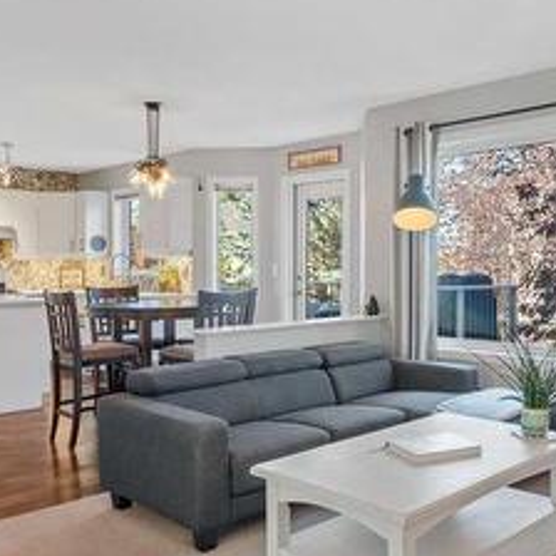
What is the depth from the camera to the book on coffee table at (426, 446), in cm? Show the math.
Edges: (389, 453), (479, 443)
True span across the view ≈ 34.0 cm
Span in the image = √((479 - 389)² + (453 - 443)²) = 91 px
Focal length ≈ 660 px
Depth = focal length · true span / span in the image = 660 · 34.0 / 91 = 246.6 cm
